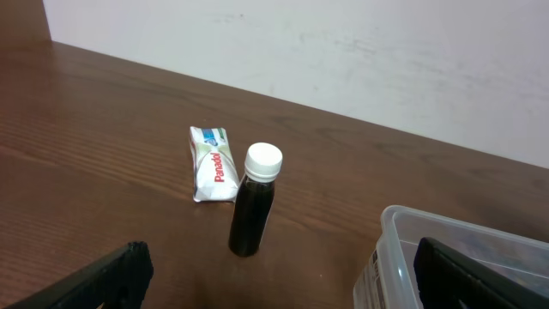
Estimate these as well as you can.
For my lab report, what is the width of the white cap? Answer in mm.
Answer:
I'd say 28 mm.
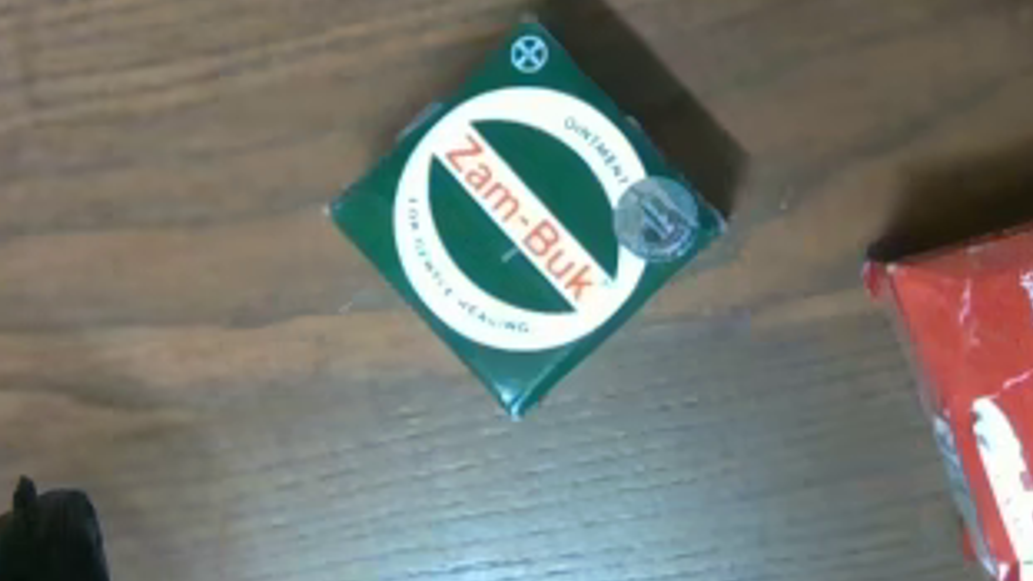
For my lab report, what is the width of the green Zam-Buk tin? Answer in mm.
Answer:
I'd say 61 mm.
